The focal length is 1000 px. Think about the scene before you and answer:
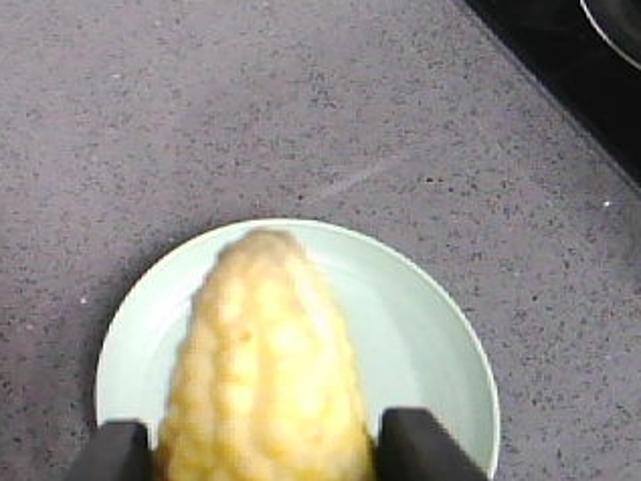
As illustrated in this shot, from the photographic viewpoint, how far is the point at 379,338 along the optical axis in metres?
0.53

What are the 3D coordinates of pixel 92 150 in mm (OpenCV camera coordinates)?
(-130, -52, 564)

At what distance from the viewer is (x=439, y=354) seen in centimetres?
51.9

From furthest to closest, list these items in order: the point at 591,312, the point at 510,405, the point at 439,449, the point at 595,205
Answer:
1. the point at 595,205
2. the point at 591,312
3. the point at 510,405
4. the point at 439,449

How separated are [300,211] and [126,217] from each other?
0.10 m

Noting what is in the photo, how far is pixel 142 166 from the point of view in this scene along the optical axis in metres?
0.56

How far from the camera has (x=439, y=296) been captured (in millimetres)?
521

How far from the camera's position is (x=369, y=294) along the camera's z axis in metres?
0.54

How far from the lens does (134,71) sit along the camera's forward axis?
1.974ft

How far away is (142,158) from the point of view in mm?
568

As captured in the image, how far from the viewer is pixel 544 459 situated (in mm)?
515

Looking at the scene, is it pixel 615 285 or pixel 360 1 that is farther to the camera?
pixel 360 1

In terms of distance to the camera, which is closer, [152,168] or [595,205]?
[152,168]

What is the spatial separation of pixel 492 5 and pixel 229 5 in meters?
0.18

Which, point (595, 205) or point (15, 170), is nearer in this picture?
point (15, 170)

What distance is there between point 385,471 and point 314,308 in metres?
0.02

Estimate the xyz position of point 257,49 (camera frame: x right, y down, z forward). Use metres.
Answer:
(-0.039, -0.121, 0.629)

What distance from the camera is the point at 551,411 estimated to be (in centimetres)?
53.0

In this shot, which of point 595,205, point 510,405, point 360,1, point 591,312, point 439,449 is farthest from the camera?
point 360,1

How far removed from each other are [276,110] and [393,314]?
15.4cm

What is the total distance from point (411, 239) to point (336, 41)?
15.3cm

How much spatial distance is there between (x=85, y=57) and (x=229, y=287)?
0.52 meters

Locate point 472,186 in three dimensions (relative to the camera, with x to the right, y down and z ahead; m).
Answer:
(0.090, -0.032, 0.601)
